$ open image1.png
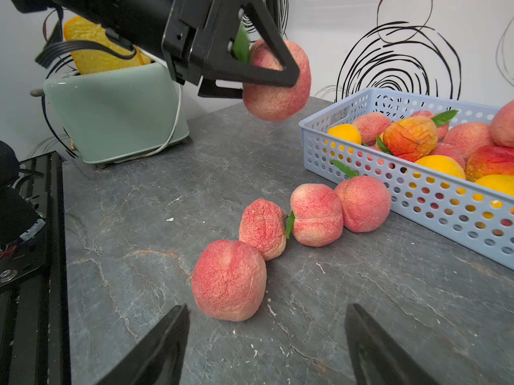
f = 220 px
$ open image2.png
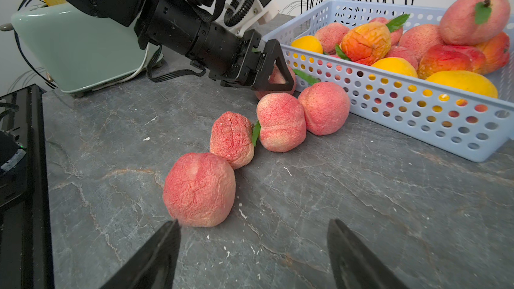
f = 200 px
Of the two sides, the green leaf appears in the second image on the right.
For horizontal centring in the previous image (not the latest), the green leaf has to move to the left.
